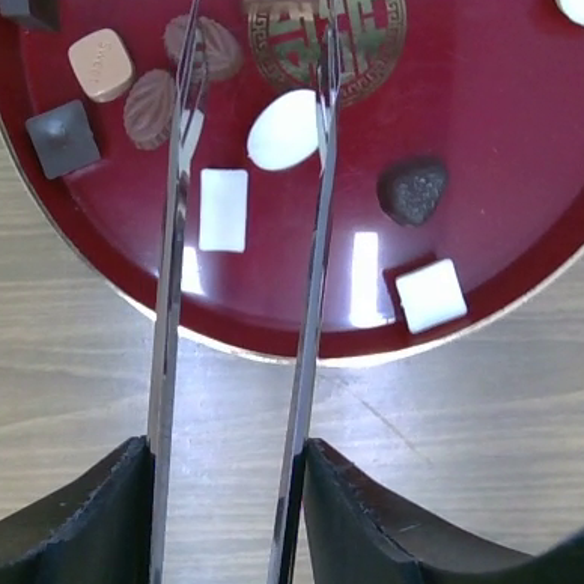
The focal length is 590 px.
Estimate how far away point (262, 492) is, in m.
0.340
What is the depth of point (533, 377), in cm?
30.5
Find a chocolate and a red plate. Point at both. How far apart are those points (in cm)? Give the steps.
Chocolate: at (151, 101), depth ≈ 24.8 cm
Red plate: at (545, 113), depth ≈ 25.2 cm
Offset in the image plane ≈ 17.0 cm
Depth offset = 25.2 - 24.8 = 0.4 cm
Distance = sqrt(offset in the image plane^2 + depth offset^2) = sqrt(17.0^2 + 0.4^2) = 17.0 cm
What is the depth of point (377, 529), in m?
0.082
